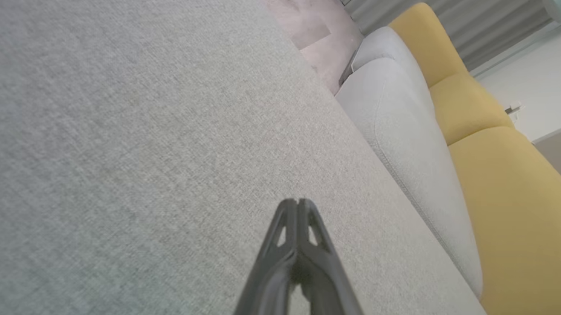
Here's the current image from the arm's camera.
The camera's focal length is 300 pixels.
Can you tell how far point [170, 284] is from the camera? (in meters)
roughly 0.12m
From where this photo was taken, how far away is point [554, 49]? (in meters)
roughly 2.38m
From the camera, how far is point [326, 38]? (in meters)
roughly 2.08m
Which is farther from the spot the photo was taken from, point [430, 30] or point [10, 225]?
point [430, 30]
